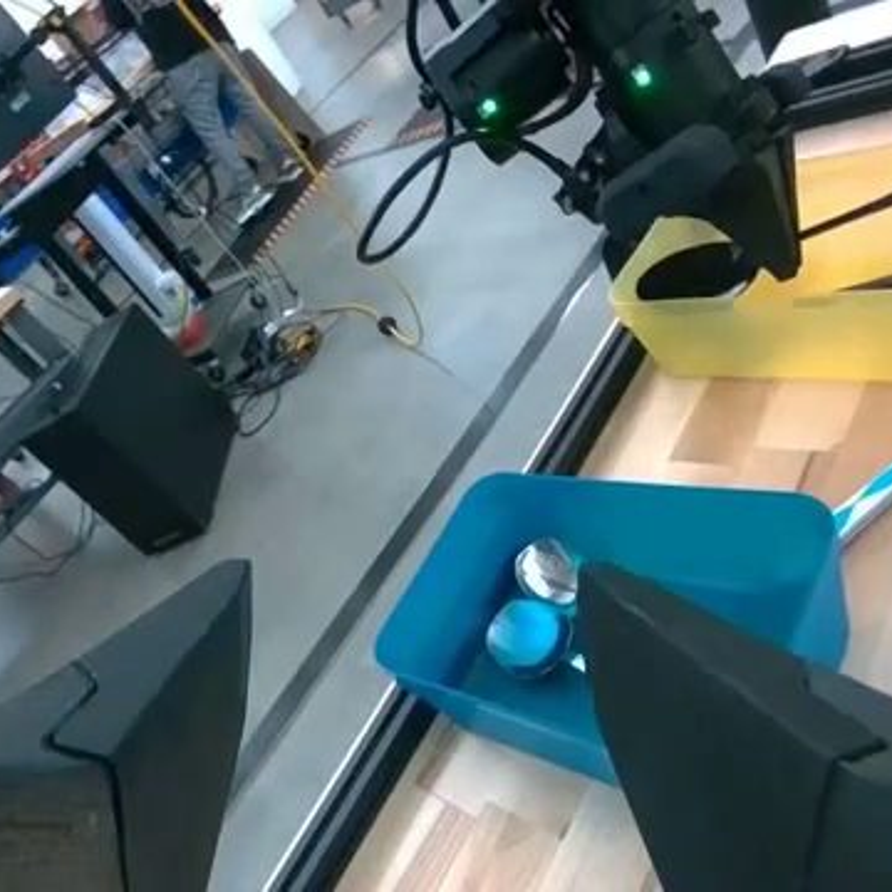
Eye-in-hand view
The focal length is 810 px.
If a pan meant to centre the blue bin located at (737, 546) went the right way but far too far, which edge of the view would the blue bin located at (737, 546) drift toward, left or right?
left
If someone wants the gripper to touch the light-blue handle located at (868, 504), which way, left or right, should they move it in the camera's view?
right
